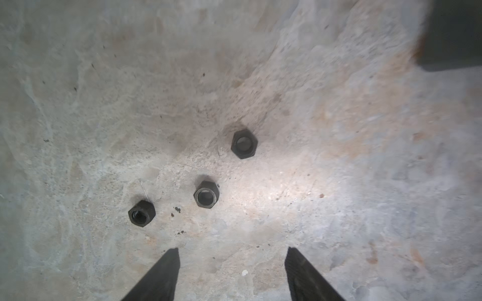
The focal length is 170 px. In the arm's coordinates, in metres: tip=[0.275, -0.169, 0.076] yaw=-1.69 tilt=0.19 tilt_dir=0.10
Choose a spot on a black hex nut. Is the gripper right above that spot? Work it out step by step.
Black hex nut: at (206, 195)
Spot straight below the gripper: (234, 193)
Error right in the picture ≈ -0.026 m
Error up in the picture ≈ 0.001 m
Picture right, in the arm's axes = (cos(yaw), sin(yaw)) = (cos(-1.69), sin(-1.69)) = (-0.119, -0.993)
Picture up, in the arm's axes = (-sin(yaw), cos(yaw)) = (0.993, -0.119)
Move = error right * picture right + error up * picture up = -0.026 * (-0.119, -0.993) + 0.001 * (0.993, -0.119) = (0.004, 0.026) m
Goal = tip + move = (0.275, -0.169) + (0.004, 0.026) = (0.279, -0.143) m
Length of the move = sqrt(0.004^2 + 0.026^2) = 0.026 m
Lined up (within 0.02 m)? 0.026 >= 0.02, so no
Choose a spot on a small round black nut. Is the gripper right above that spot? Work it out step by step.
Small round black nut: at (143, 211)
Spot straight below the gripper: (234, 193)
Error right in the picture ≈ -0.087 m
Error up in the picture ≈ -0.013 m
Picture right, in the arm's axes = (cos(yaw), sin(yaw)) = (cos(-1.69), sin(-1.69)) = (-0.119, -0.993)
Picture up, in the arm's axes = (-sin(yaw), cos(yaw)) = (0.993, -0.119)
Move = error right * picture right + error up * picture up = -0.087 * (-0.119, -0.993) + (-0.013) * (0.993, -0.119) = (-0.003, 0.088) m
Goal = tip + move = (0.275, -0.169) + (-0.003, 0.088) = (0.272, -0.081) m
Length of the move = sqrt((-0.003)^2 + 0.088^2) = 0.088 m
Lined up (within 0.02 m)? 0.088 >= 0.02, so no
